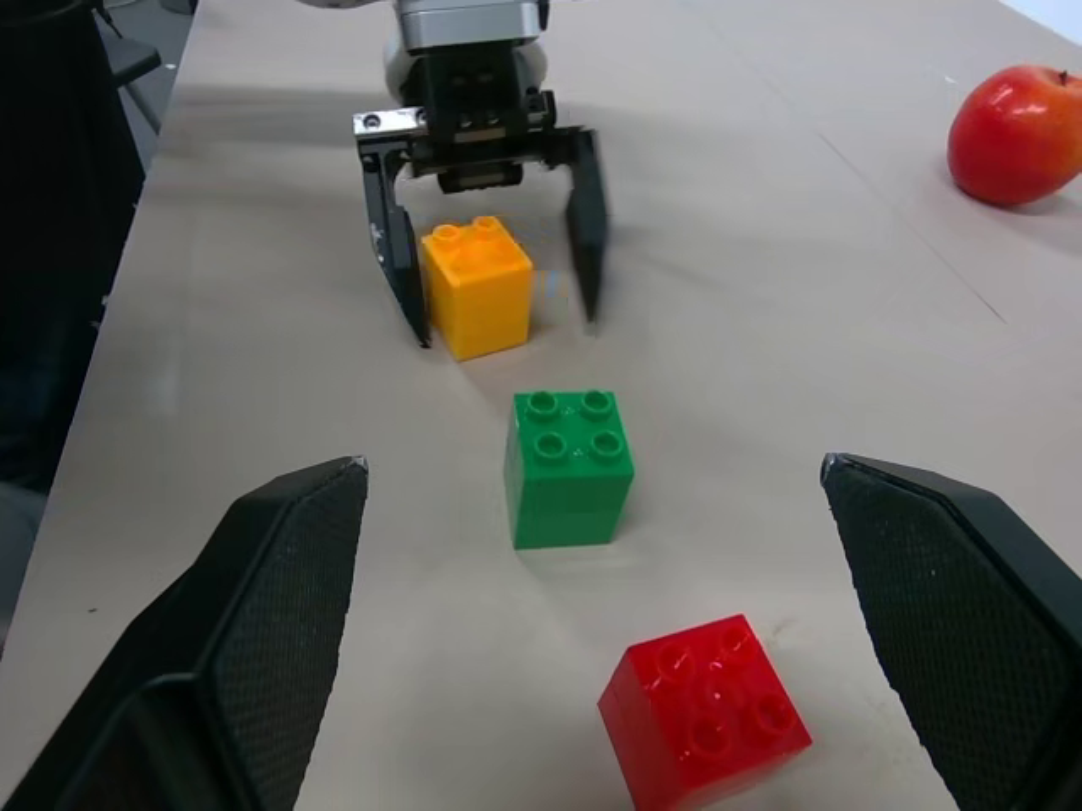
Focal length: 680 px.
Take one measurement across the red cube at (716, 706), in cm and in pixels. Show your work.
Actual size: about 4.2 cm
Edge pixels: (612, 744), (781, 683)
Size in pixels = sqrt((781 - 612)^2 + (744 - 683)^2) = 180 px
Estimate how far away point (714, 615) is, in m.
0.192
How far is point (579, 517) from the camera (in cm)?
19.0
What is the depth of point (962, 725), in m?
0.070
